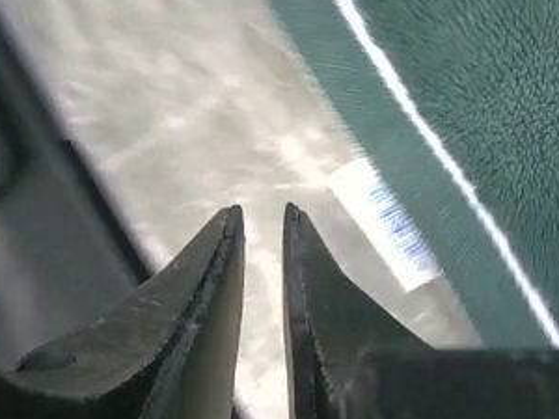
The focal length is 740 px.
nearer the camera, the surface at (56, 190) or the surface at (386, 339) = surface at (386, 339)
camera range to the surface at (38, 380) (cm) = 6.8
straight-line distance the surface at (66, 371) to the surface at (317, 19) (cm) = 12.7
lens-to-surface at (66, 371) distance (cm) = 7.2
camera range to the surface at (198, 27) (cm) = 20.2
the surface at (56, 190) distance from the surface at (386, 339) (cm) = 18.3
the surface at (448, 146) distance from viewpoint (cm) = 16.9
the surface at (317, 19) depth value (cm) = 17.8
